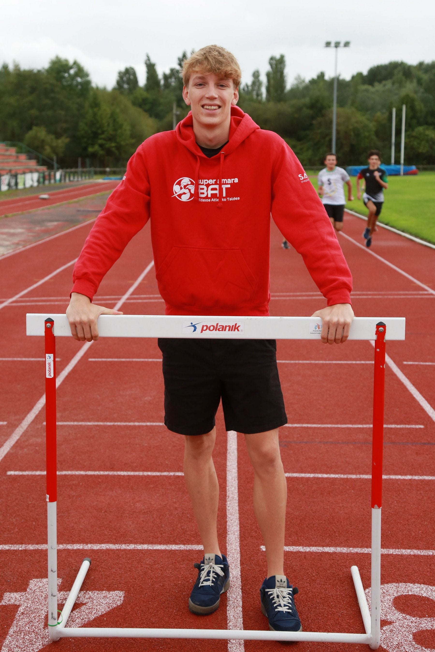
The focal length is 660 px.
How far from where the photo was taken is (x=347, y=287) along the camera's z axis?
7.69 feet

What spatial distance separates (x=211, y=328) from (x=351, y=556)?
1.55 m

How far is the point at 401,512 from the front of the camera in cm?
359

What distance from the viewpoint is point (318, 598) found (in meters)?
2.83

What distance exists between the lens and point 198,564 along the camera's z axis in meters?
2.93

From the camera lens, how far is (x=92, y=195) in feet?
128

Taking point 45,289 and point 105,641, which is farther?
point 45,289

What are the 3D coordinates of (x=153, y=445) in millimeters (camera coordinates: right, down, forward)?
(-442, 822, 4539)

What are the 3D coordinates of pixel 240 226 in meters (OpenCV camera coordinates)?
(0.09, -0.37, 2.47)

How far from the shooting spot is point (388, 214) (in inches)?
891

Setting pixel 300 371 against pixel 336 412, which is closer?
pixel 336 412

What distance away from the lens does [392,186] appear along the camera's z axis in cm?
4112

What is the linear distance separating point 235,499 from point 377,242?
1315 centimetres

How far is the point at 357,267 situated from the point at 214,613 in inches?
415

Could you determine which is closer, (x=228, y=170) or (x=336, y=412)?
(x=228, y=170)

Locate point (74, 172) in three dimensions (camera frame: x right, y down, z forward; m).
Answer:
(-12.65, -13.54, 58.19)

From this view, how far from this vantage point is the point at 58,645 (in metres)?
2.53

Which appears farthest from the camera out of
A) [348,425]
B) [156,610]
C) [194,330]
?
[348,425]

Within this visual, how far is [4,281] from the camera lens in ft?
38.0

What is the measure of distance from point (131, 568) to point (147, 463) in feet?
3.92

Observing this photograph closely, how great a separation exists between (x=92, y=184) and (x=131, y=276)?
42.5 meters

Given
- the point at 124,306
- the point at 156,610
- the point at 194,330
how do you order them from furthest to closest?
the point at 124,306 > the point at 156,610 > the point at 194,330

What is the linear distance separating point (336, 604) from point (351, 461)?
157 cm
